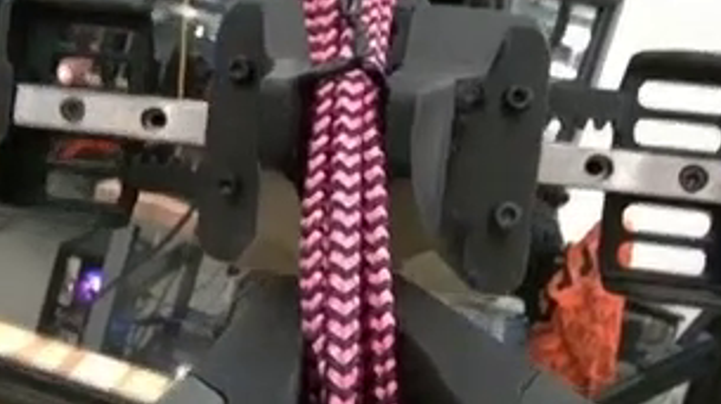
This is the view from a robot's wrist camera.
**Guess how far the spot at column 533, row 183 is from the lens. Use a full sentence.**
The depth at the spot at column 533, row 183 is 6.2 inches.

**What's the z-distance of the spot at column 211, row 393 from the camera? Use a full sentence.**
Relative to the camera, the spot at column 211, row 393 sits at a depth of 2.8 inches.

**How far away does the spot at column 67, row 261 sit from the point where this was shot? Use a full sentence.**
By my estimate, the spot at column 67, row 261 is 97.8 inches from the camera.

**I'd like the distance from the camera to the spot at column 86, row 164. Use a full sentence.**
The depth at the spot at column 86, row 164 is 7.3 inches.

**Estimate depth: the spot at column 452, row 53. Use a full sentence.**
The range from the camera to the spot at column 452, row 53 is 6.2 inches.

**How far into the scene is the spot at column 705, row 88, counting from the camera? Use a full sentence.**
The spot at column 705, row 88 appears at a camera distance of 7.4 inches.

